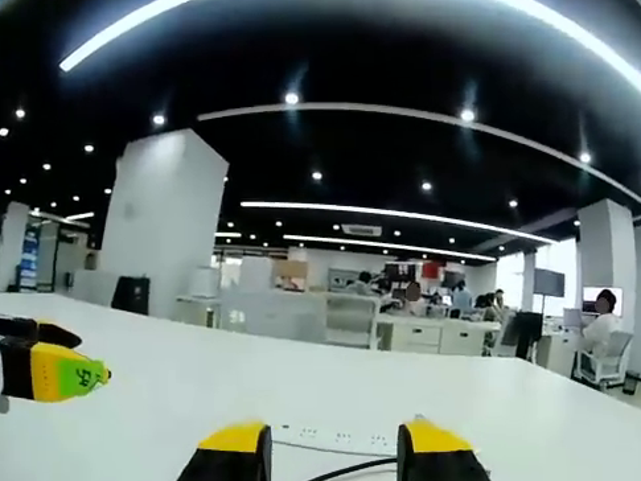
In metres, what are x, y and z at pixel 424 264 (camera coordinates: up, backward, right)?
(-0.436, -5.187, 2.033)

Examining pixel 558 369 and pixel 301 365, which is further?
pixel 558 369

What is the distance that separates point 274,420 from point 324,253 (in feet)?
16.039

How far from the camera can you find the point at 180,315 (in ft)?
8.748

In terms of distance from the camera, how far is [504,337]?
5.899 feet

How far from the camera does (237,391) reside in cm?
38.1

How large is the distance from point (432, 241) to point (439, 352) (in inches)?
124.40

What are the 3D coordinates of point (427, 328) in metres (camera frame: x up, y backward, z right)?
(-0.676, -2.018, 0.850)

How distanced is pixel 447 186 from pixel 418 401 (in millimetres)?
4316

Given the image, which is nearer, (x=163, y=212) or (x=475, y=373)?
(x=475, y=373)

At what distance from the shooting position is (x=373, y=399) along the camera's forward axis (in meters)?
0.402

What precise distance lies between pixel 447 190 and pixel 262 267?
132.46 inches

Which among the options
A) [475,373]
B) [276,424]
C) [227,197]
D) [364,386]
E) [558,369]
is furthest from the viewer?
[227,197]

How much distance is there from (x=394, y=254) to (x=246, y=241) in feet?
9.079

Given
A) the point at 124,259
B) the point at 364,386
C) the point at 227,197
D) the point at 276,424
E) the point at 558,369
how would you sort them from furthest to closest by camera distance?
1. the point at 227,197
2. the point at 124,259
3. the point at 558,369
4. the point at 364,386
5. the point at 276,424

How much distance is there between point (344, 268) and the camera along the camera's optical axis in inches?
201.61

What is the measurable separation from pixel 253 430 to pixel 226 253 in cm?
529.7

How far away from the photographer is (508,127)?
239.4cm

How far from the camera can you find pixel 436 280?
5.195 m

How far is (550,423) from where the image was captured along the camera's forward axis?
0.808 feet

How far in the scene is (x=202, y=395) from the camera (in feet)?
1.124

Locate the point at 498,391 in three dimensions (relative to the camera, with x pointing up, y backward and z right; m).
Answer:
(-0.293, -0.422, 0.367)

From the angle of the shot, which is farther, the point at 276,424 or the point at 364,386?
the point at 364,386
